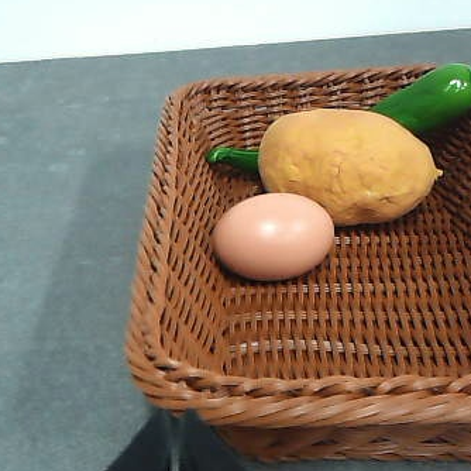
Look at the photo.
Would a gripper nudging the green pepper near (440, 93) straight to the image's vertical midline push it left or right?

left

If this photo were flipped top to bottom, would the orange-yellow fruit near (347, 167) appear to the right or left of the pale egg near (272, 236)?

right

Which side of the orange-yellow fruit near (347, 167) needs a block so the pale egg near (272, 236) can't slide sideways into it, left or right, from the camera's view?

left

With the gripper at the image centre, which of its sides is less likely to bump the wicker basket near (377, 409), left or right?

left

